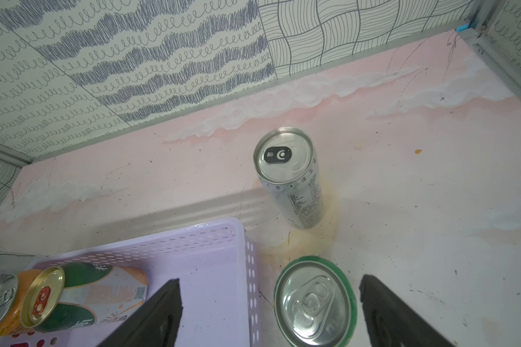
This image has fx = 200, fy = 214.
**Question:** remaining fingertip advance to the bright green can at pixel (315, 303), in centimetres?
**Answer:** Roughly 2.9 centimetres ahead of the tips.

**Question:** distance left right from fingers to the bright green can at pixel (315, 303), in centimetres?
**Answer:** Estimate: 3.3 centimetres to the right.

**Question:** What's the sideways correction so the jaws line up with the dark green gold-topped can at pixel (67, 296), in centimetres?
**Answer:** I'd say 21.6 centimetres to the left.

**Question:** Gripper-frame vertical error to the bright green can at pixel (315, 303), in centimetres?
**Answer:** It's 5.7 centimetres down in the gripper's frame.

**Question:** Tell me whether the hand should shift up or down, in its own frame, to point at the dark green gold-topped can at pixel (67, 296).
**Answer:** Move down.

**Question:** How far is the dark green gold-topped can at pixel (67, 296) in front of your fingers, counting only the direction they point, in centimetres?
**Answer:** It's 7.1 centimetres.

